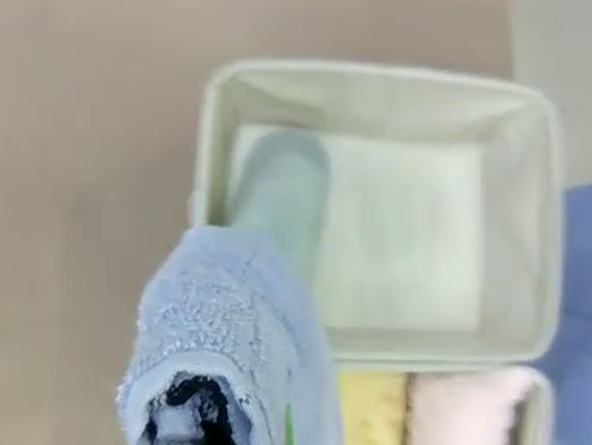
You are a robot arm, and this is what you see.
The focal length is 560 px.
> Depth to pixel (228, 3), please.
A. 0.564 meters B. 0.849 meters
A.
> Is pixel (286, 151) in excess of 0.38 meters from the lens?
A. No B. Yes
B.
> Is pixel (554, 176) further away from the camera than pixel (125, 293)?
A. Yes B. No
B.
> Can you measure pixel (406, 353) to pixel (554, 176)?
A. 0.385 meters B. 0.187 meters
B.
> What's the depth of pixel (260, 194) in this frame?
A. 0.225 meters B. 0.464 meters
B.
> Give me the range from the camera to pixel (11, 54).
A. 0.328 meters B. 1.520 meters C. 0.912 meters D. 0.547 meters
D.
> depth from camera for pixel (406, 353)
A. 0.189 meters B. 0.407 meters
B.
